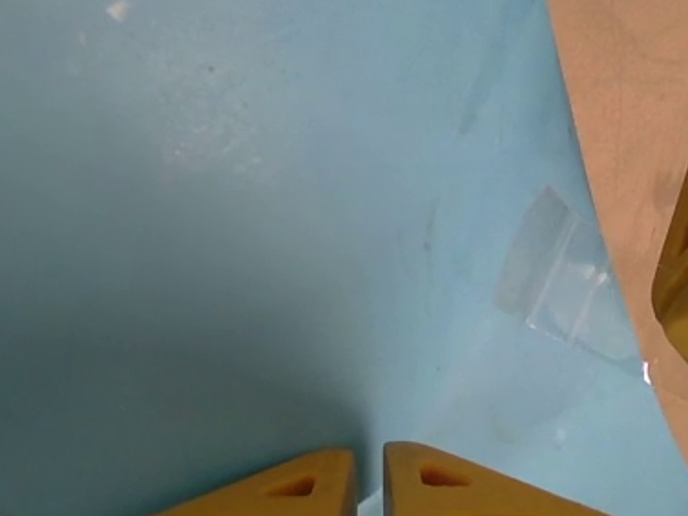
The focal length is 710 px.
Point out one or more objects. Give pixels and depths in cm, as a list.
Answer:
- thin sky-blue paper sheet [146, 148]: 6.6 cm

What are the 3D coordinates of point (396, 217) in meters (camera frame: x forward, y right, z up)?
(0.087, 0.006, 0.005)

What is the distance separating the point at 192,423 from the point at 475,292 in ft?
0.14

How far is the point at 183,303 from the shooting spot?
2.85 inches

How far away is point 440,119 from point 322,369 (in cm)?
3.4

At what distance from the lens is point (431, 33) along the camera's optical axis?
0.281 ft

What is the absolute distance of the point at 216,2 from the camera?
67 mm

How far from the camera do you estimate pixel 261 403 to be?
0.08m

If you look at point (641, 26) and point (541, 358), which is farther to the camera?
point (641, 26)

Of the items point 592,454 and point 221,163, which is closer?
point 221,163

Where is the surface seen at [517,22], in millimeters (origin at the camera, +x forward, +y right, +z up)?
(97, 24, 33)

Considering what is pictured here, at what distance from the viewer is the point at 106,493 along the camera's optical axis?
72 mm

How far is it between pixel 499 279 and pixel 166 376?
4.9 cm

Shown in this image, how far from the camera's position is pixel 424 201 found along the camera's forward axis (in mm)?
89

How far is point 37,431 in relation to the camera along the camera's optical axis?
0.217ft

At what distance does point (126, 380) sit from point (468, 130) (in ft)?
0.17

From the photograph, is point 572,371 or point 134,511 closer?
point 134,511

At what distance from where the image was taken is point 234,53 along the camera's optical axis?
0.228 ft
